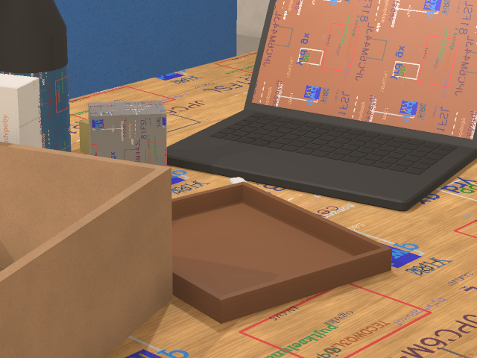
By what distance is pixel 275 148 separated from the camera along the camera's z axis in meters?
1.508

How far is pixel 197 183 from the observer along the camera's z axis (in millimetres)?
1430

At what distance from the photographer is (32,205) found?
116.9 cm

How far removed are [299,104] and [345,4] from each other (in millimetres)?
135

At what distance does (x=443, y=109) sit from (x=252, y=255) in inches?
16.05

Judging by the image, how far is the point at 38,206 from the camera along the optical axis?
1167mm

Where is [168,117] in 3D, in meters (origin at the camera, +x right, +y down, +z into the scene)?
(-0.087, -0.077, 1.663)

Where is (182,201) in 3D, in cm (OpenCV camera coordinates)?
(-5.6, 2.2, 132.3)

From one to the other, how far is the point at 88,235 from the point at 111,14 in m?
1.030

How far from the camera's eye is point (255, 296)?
44.02 inches

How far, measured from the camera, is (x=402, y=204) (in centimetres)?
135.1

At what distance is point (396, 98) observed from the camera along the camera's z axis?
1.568 meters

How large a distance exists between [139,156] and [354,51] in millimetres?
338

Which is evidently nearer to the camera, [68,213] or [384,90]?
[68,213]

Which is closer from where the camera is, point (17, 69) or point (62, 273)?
point (62, 273)

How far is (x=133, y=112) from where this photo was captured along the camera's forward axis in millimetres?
1401

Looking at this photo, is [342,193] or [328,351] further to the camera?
[342,193]
